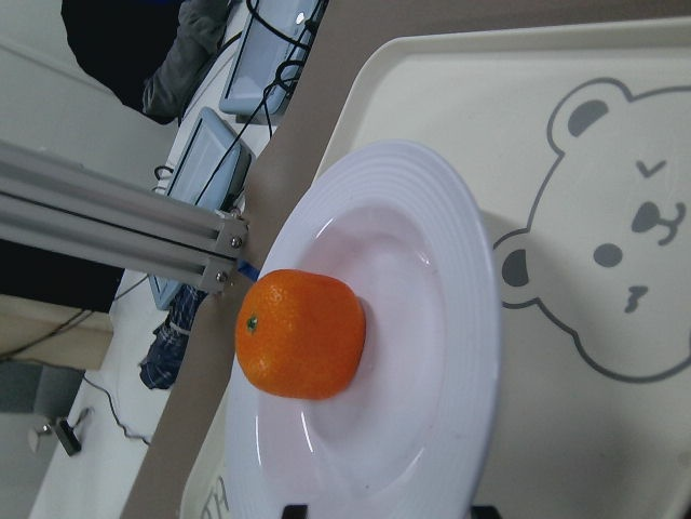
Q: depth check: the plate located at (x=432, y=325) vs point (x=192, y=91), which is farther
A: Point (x=192, y=91)
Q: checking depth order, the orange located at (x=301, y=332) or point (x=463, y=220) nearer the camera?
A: Point (x=463, y=220)
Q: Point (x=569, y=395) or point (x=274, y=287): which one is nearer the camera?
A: Point (x=569, y=395)
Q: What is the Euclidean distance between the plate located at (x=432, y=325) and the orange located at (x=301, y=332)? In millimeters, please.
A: ~60 millimetres
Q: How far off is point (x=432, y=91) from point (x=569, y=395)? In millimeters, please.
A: ~185 millimetres
